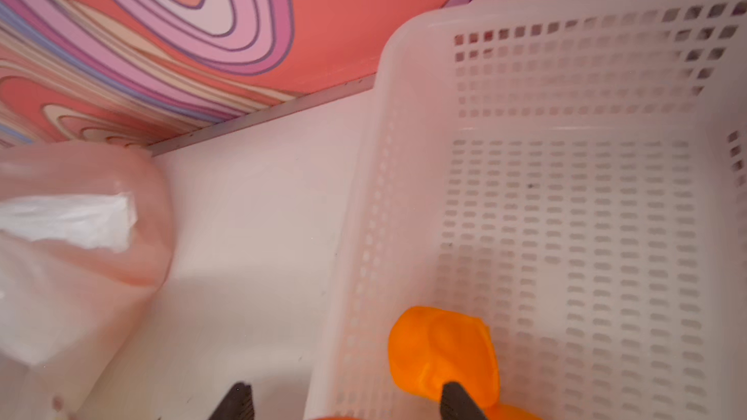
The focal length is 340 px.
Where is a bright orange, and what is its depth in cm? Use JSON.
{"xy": [440, 347], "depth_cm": 22.0}
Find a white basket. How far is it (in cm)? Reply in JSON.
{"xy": [604, 206], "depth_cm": 27.0}
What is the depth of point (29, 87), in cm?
45.4
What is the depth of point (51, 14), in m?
0.366
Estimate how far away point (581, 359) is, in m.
0.244
